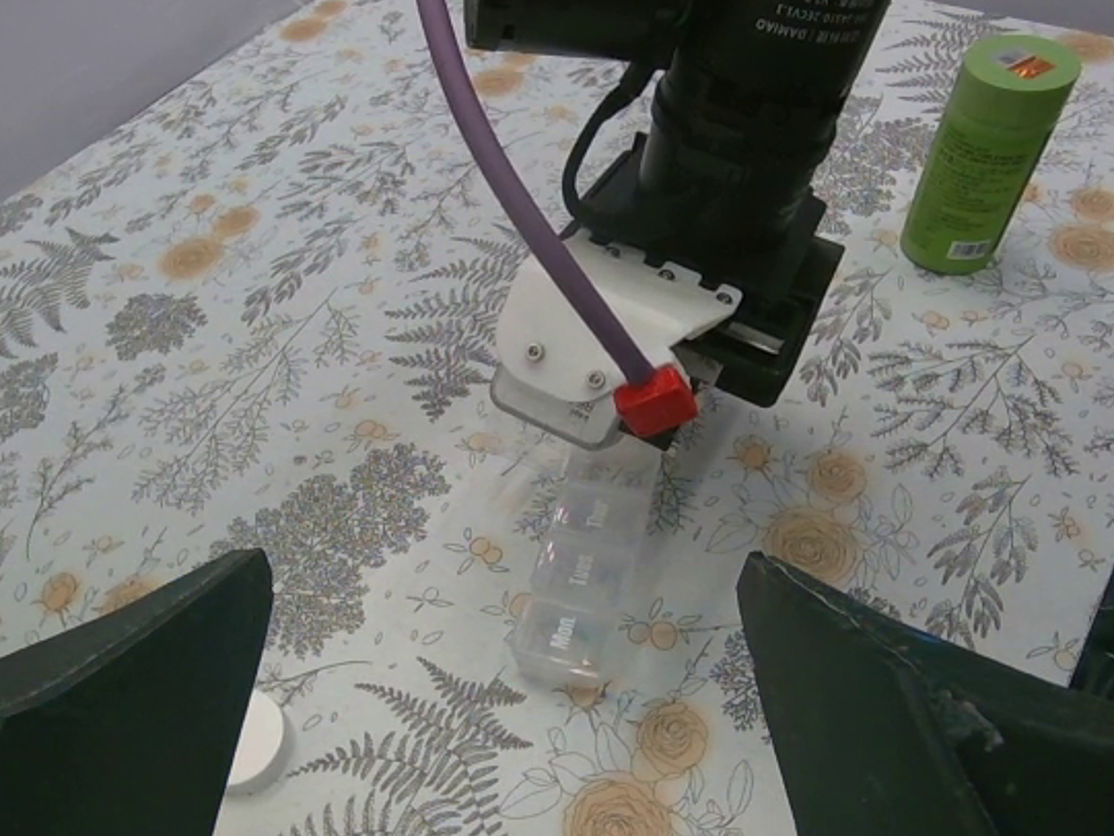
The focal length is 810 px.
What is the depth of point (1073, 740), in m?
0.065
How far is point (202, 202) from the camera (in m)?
0.549
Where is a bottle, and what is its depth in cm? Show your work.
Position in the image: (1016, 81)
Endpoints: (937, 130), (1030, 173)
Apparent size = sqrt((1030 - 937)**2 + (173 - 130)**2) = 102 px
True size ~ 4.8 cm
Distance from the camera = focal length * true size / apparent size = 810 * 4.8 / 102 = 38.1 cm
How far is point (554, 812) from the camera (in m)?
0.300
